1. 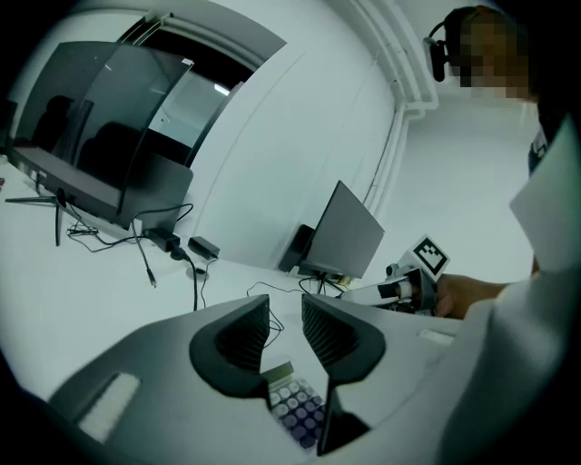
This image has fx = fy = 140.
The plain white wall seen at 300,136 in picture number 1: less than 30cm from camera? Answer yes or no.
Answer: No
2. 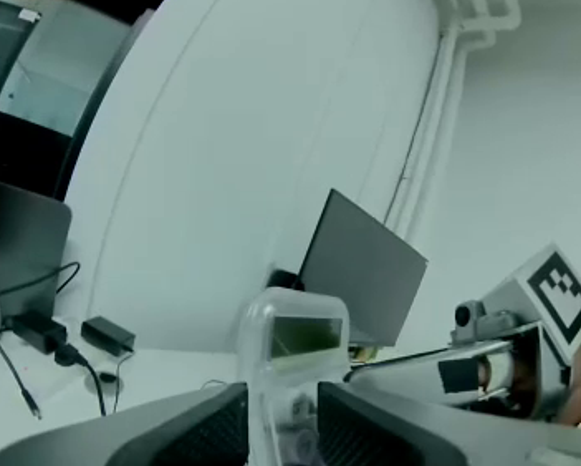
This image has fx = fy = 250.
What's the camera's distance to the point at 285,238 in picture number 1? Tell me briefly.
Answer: Close to 71.1cm.
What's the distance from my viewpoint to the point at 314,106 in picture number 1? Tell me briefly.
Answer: It's about 54.0cm away.
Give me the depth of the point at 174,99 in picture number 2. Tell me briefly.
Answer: That's 49.3cm.
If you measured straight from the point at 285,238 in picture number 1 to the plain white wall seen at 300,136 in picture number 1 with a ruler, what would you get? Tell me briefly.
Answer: Around 50.6cm.
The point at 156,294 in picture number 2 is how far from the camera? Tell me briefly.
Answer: Somewhere near 53.7cm.
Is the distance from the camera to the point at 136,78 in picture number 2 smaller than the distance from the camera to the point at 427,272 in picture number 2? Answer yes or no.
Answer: Yes
